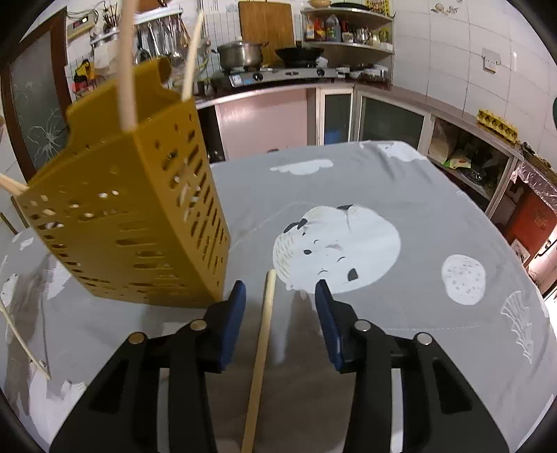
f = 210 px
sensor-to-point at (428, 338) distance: 5.8 cm.
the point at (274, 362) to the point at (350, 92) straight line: 147.1 cm.
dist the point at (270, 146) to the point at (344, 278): 114.2 cm.
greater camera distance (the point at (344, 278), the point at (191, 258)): The point at (344, 278).
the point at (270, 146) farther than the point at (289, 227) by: 97.6 cm.
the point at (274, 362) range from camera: 11.4 cm.
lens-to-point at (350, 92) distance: 112.9 cm.
